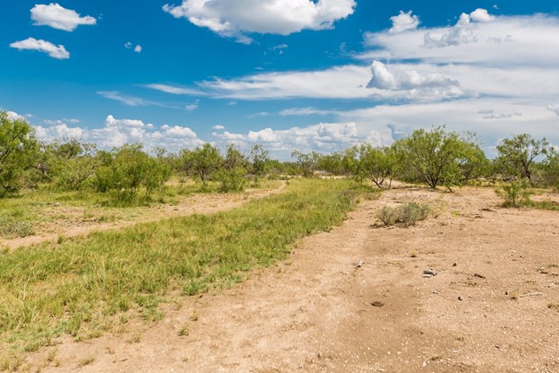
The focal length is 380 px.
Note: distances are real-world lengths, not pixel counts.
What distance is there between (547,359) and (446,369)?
1.35 m

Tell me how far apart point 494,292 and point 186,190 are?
28.7 metres

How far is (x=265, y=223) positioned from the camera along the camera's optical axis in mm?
15870

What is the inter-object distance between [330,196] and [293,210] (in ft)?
19.2

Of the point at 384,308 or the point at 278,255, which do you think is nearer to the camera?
the point at 384,308

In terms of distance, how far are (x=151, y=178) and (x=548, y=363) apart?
25.2 metres

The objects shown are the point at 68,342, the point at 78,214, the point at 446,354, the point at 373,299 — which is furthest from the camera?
the point at 78,214

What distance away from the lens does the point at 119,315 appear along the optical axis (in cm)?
760

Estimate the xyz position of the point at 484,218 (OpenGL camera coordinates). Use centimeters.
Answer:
(864, -134, -1572)

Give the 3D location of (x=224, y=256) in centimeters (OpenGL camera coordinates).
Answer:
(-153, -193, -1118)

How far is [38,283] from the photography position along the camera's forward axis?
31.2 feet

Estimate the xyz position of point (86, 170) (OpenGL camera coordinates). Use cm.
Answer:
(-1540, 139, -3174)

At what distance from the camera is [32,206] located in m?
21.5

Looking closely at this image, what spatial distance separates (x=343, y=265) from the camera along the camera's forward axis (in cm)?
1045

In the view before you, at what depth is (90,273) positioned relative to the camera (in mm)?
9824

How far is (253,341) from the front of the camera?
6.42 m

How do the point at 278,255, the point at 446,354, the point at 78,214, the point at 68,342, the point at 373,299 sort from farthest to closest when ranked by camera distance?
1. the point at 78,214
2. the point at 278,255
3. the point at 373,299
4. the point at 68,342
5. the point at 446,354

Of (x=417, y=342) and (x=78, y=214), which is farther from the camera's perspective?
(x=78, y=214)

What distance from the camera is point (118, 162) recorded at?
28.7 m

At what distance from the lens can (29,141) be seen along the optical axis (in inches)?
1038

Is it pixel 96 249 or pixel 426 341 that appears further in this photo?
pixel 96 249

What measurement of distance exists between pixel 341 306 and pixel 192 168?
43.7 meters

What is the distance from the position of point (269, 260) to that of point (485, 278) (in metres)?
5.37
